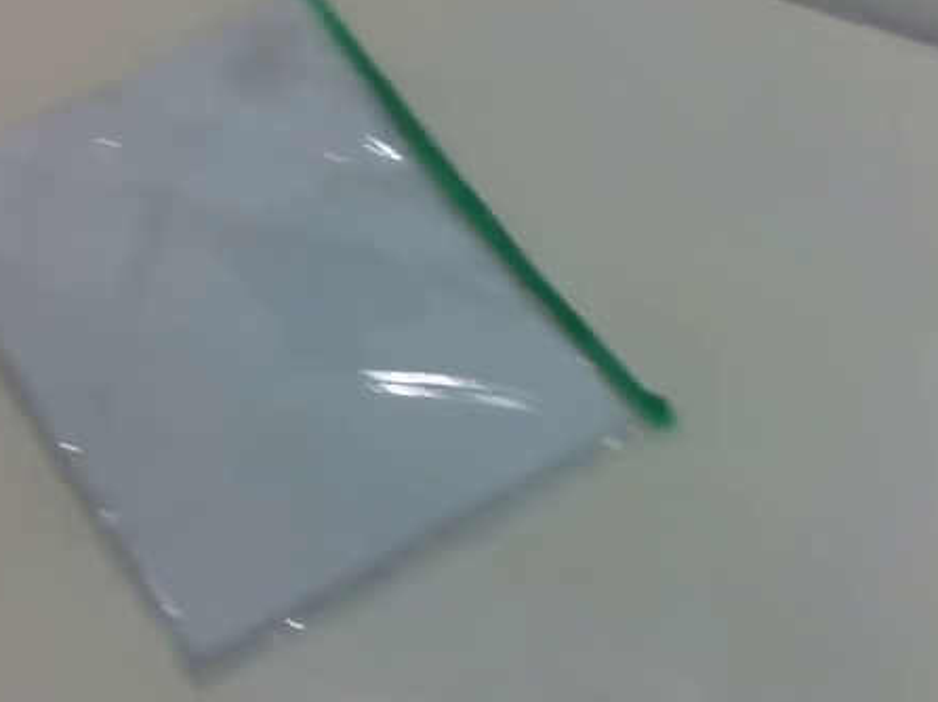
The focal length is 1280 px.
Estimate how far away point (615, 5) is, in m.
0.678
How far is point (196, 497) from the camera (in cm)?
49.3
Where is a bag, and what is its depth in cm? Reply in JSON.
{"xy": [255, 303], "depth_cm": 54.9}
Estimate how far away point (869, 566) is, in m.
0.502
